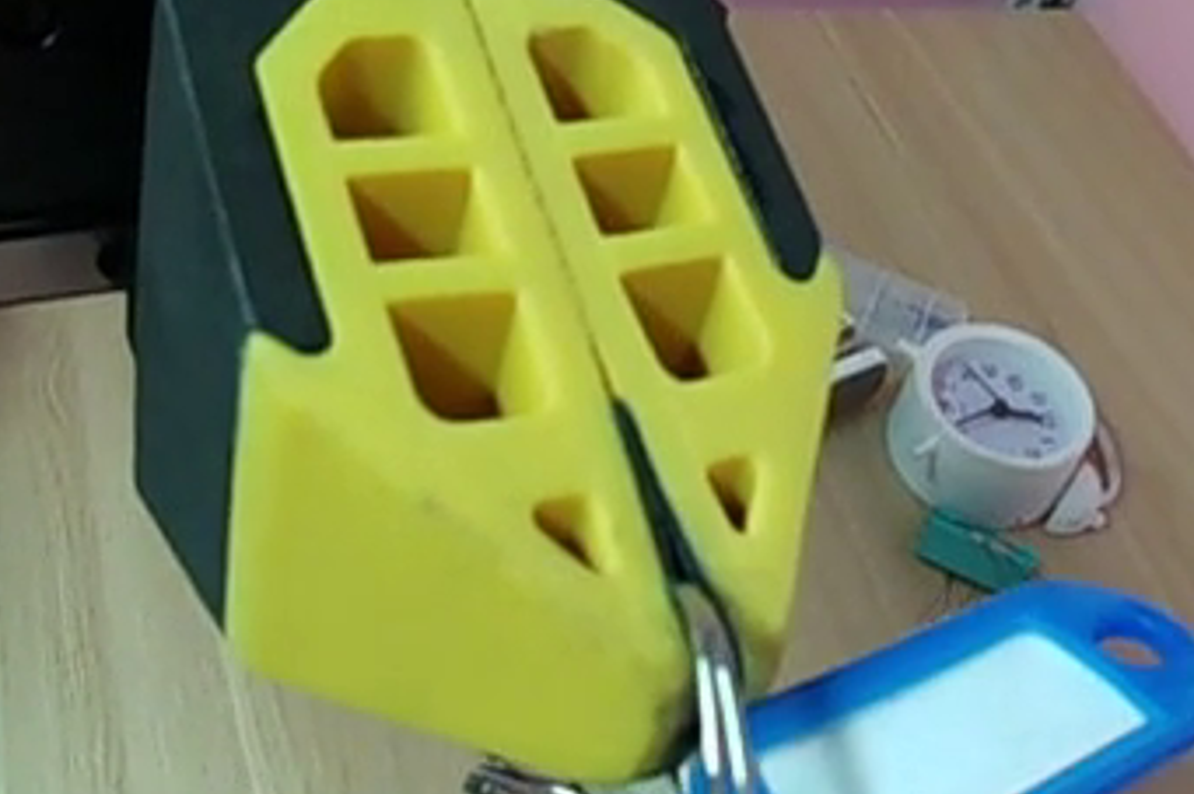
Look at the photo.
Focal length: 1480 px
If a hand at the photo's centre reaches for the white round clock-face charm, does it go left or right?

right

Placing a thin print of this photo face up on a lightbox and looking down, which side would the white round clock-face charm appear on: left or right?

right

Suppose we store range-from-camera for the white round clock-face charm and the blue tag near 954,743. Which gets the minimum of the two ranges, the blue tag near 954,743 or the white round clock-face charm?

the blue tag

